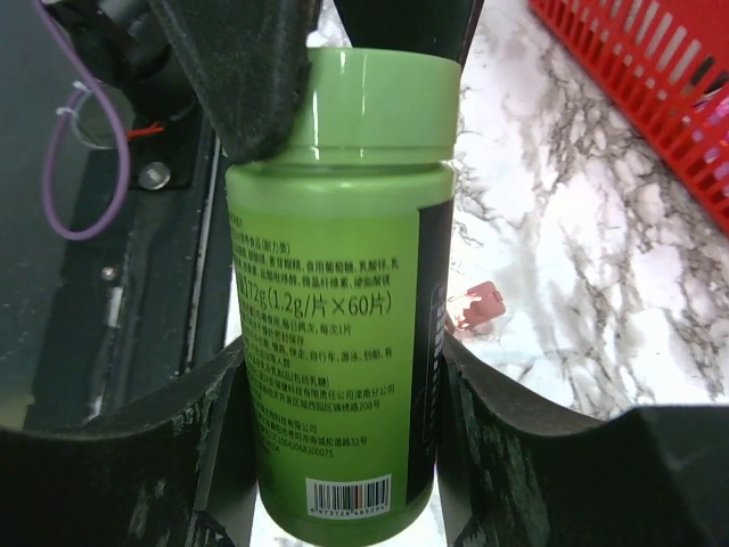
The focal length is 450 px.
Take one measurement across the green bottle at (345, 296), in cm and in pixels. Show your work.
True size ≈ 4.4 cm
Endpoints: (239, 291), (445, 302)
Size in pixels = √((445 − 239)² + (302 − 291)²) = 206 px
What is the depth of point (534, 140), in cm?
41.7
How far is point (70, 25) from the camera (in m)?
0.33
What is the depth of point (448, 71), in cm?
8.2
